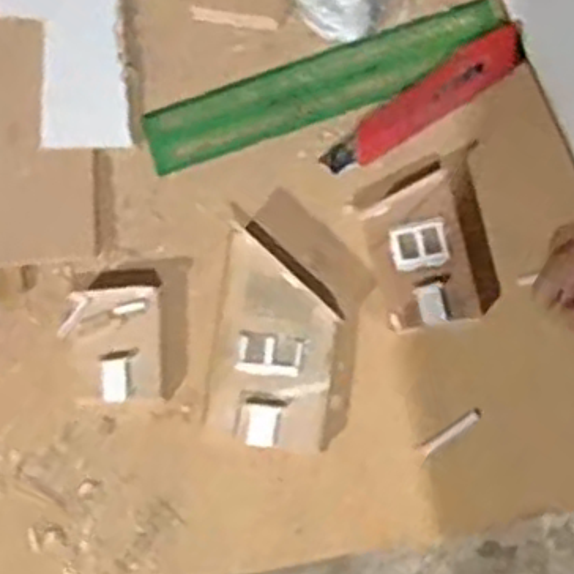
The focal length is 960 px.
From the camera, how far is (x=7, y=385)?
25.59 inches

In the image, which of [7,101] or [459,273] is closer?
[459,273]

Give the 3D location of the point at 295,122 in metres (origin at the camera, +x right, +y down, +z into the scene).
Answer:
(0.007, -0.114, 0.663)

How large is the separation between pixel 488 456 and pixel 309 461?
0.12m

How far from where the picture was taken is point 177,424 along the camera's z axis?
0.63 metres

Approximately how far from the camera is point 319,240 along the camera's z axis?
0.65 metres

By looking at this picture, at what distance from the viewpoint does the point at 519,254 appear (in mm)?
626

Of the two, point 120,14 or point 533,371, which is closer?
point 533,371

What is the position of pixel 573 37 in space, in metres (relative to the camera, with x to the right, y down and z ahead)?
(0.194, -0.170, 0.626)

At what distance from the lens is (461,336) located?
613 millimetres

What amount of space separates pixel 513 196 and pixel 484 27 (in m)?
0.12

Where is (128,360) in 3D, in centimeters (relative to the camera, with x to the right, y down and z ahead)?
(-9.8, 4.5, 62.3)

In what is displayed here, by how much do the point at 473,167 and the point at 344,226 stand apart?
3.77 inches

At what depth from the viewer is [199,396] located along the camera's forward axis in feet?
2.07

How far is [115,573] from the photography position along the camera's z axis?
0.62m

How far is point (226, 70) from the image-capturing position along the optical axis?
676mm

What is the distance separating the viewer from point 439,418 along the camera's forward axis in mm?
619

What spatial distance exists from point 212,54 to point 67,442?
0.28 meters

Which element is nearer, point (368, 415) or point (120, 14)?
point (368, 415)

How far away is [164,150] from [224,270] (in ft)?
0.31

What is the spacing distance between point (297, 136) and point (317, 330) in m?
0.14
